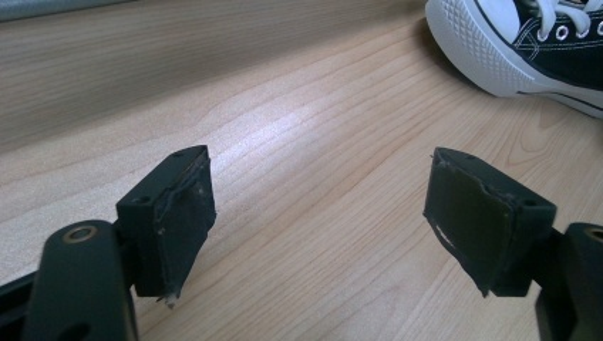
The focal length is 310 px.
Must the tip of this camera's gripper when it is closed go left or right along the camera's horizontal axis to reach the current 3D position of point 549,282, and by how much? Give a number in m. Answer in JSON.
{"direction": "right", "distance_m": 0.047}

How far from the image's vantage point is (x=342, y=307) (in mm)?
143

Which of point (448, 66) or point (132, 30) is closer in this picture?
point (132, 30)

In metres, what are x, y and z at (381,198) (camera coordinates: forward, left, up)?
(0.173, -0.045, -0.015)

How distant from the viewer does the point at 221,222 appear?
0.137m

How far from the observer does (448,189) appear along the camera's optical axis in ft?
0.306

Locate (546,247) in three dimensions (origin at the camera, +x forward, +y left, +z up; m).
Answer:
(0.073, -0.058, -0.018)

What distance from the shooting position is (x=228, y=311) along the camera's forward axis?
12.5 cm

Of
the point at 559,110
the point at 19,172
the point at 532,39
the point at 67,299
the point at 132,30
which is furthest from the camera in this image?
the point at 559,110

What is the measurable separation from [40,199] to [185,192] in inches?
2.99

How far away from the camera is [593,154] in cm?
27.8

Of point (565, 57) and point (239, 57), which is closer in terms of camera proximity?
point (239, 57)

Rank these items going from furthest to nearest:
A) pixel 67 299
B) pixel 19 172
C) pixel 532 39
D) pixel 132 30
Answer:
pixel 532 39
pixel 132 30
pixel 19 172
pixel 67 299

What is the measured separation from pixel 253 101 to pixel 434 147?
0.401ft

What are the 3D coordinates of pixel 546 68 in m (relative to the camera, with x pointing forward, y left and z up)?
(0.230, -0.184, 0.077)

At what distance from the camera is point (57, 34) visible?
0.140 meters

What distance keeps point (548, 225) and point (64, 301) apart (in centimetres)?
9.8

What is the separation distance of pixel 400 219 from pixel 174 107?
0.133 m

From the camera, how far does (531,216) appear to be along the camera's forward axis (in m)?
0.070

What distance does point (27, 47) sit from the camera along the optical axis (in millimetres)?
134

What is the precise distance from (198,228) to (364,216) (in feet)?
0.323

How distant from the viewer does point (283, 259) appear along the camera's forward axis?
14.1 cm

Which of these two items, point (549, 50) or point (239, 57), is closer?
point (239, 57)

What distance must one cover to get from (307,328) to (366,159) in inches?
3.73

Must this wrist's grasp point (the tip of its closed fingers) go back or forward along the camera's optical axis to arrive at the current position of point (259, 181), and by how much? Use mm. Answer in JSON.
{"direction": "forward", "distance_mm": 39}

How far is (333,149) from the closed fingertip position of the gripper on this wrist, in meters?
0.064

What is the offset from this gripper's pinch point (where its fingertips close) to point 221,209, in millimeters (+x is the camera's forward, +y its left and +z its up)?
(28, 46, -16)
